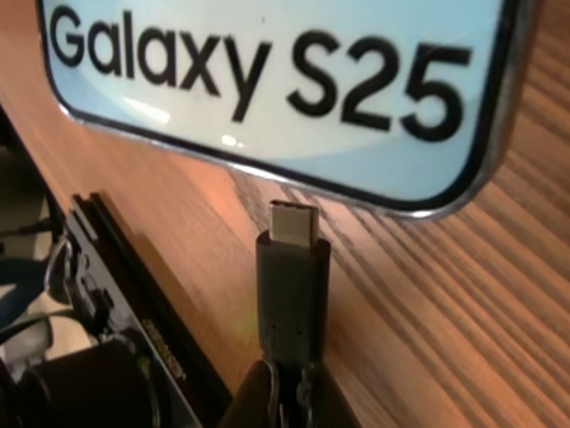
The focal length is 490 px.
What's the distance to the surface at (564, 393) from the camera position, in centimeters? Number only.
15.1
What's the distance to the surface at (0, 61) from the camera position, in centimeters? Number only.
49.1
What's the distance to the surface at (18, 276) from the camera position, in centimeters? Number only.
190.1
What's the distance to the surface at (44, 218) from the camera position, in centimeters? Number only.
224.1
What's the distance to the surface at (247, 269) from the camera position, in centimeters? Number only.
25.4
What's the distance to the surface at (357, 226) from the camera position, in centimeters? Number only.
20.0
